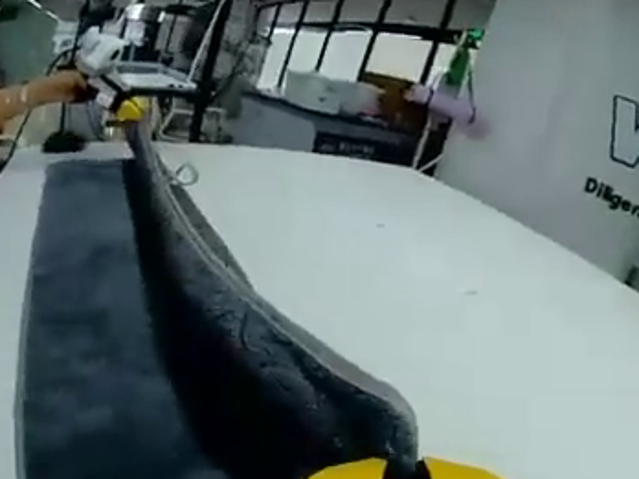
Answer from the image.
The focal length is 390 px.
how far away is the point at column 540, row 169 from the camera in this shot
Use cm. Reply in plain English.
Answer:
234.5 cm or so.
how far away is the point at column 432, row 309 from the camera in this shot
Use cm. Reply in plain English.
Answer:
41.7 cm or so.
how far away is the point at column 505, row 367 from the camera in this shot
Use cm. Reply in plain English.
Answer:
33.4 cm or so.
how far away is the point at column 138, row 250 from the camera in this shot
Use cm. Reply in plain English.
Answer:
36.5 cm or so.
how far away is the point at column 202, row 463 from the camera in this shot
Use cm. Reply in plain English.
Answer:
18.2 cm or so.
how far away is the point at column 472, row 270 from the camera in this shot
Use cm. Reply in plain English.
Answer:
55.3 cm or so.
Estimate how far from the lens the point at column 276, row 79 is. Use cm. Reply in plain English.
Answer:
Roughly 605.5 cm.
